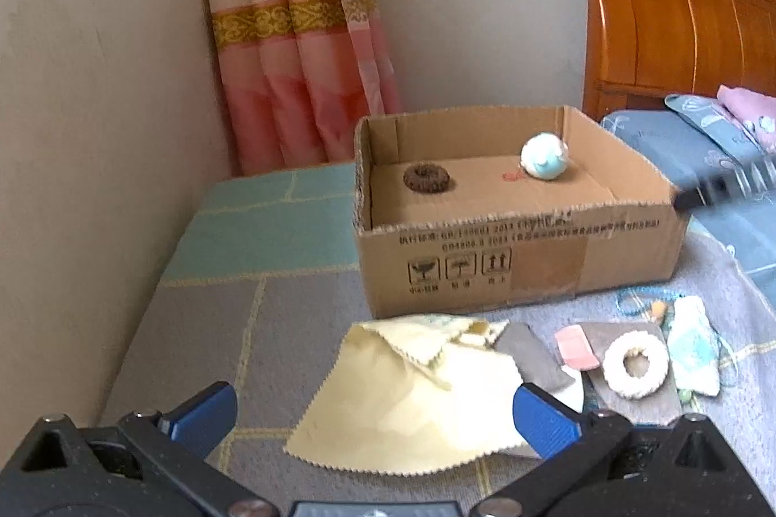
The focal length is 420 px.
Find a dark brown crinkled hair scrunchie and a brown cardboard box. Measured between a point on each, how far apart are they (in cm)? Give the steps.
Dark brown crinkled hair scrunchie: at (425, 176), depth ~ 40.5 cm
Brown cardboard box: at (495, 241), depth ~ 25.6 cm
Difference in the image plane ~ 8.3 cm
Depth difference = 40.5 - 25.6 = 14.9 cm
Straight-line distance = sqrt(difference in the image plane**2 + depth difference**2) = sqrt(8.3**2 + 14.9**2) = 17.1 cm
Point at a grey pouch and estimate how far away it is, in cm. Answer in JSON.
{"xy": [517, 341], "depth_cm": 24.0}
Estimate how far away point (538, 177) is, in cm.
41.5
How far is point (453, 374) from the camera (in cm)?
21.4
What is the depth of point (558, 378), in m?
0.212
